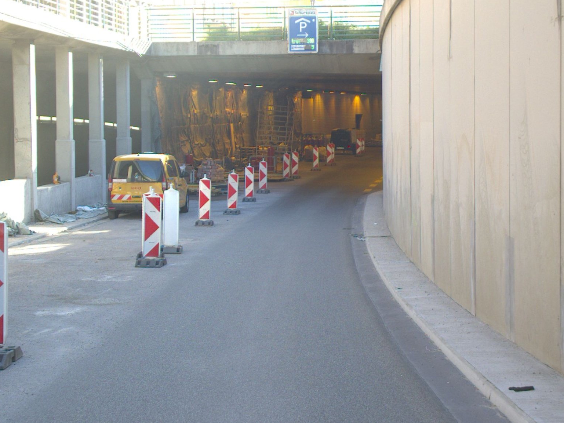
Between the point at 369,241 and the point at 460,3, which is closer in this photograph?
the point at 460,3

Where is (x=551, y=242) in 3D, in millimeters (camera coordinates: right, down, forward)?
(2124, 241, 9940)

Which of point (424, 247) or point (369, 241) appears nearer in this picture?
point (424, 247)

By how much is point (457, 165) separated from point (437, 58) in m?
2.90

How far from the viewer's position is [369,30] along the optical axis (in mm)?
47941

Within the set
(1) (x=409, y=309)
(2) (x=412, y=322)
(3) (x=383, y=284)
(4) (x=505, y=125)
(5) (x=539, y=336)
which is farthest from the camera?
(3) (x=383, y=284)

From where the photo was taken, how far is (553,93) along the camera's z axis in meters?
9.78

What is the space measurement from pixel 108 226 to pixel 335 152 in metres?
44.2

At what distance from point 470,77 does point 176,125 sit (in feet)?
119

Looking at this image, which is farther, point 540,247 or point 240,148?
point 240,148

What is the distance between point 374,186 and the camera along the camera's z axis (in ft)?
165

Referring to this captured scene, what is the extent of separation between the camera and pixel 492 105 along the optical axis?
12.7 metres

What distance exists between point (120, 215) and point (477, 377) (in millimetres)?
26140

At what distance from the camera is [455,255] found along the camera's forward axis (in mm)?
15907

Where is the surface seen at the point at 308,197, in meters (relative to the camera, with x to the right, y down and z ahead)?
(0.93, -0.49, 43.86)

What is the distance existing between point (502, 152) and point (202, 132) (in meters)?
43.7

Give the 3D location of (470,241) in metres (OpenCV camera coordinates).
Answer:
(2.16, 0.34, 14.39)

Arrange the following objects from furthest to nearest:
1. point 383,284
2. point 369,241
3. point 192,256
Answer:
point 369,241 > point 192,256 > point 383,284

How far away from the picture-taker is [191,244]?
951 inches

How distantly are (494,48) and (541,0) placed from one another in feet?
7.78

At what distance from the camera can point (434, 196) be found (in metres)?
18.7

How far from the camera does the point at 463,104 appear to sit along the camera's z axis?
14.9 m

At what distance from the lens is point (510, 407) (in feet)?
27.8
